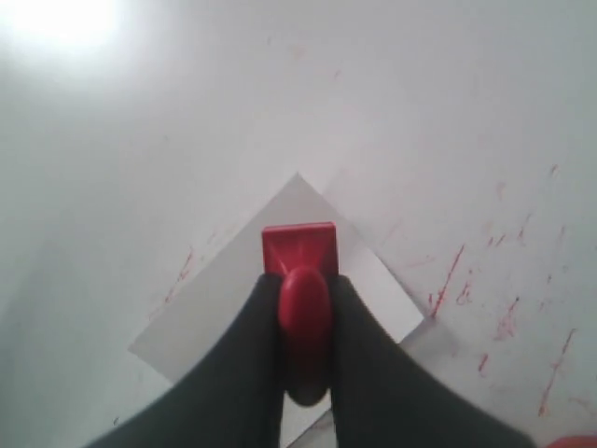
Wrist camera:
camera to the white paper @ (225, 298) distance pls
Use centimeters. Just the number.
27.7
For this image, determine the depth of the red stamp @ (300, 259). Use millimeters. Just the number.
114
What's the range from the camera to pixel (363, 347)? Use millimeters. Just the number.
83
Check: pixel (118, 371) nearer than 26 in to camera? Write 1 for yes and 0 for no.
1
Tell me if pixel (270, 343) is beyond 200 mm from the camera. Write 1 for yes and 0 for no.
0
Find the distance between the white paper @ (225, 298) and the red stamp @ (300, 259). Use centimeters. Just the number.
17.5
